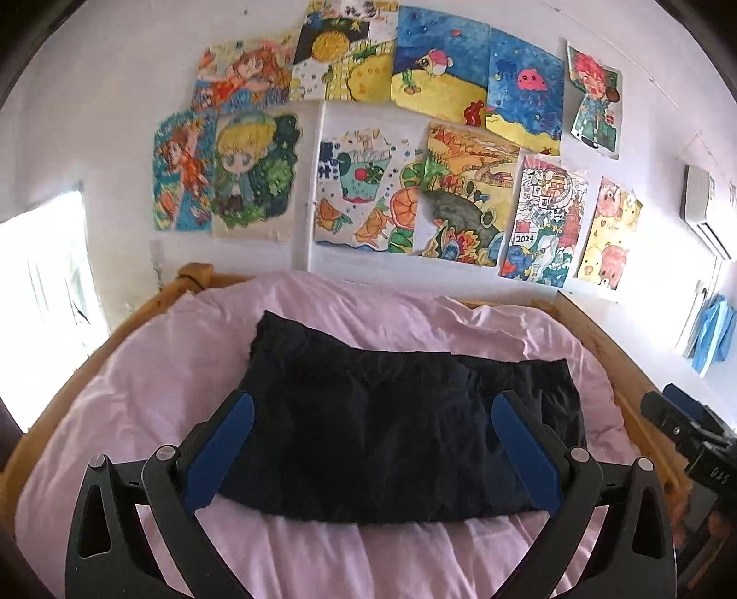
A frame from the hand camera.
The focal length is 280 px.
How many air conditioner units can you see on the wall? There is one air conditioner unit.
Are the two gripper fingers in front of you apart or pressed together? Apart, open
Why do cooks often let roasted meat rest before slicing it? Resting helps the meat hold on to its juices when it is cut.
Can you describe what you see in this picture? A black piece of cloth lies on a wooden-framed bed with a pink cover, beneath a white wall decorated with colorful drawings, with my gripper's two fingers in the foreground.
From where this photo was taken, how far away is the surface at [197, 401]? around 32.0 cm
